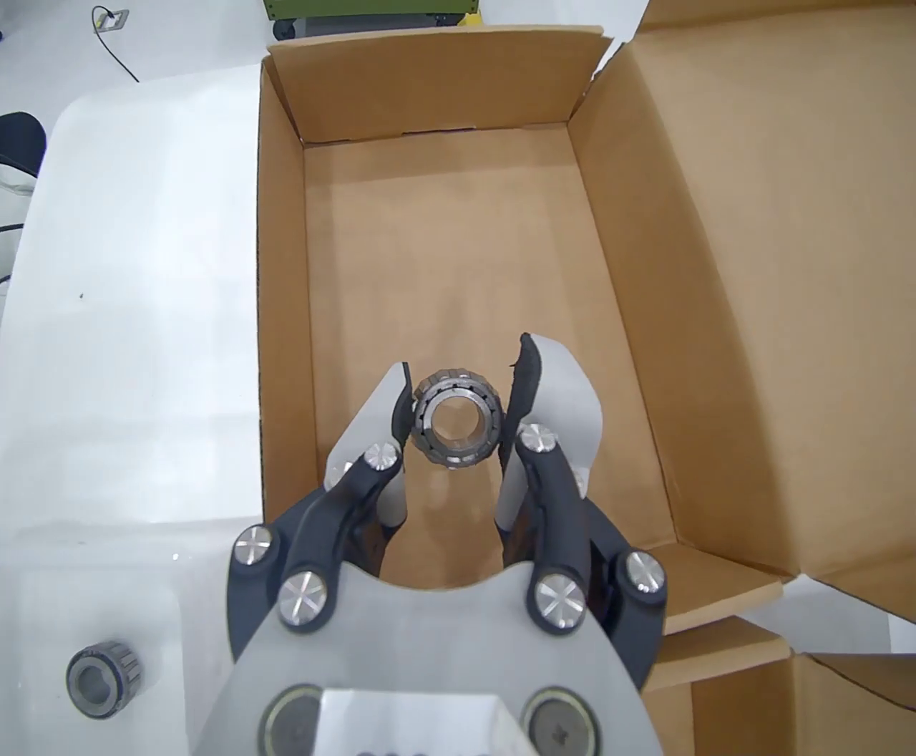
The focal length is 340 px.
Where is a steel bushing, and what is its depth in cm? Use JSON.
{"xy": [472, 447], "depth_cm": 12.2}
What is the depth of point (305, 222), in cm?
22.5
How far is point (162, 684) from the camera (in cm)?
16.7
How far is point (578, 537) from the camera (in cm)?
6.5
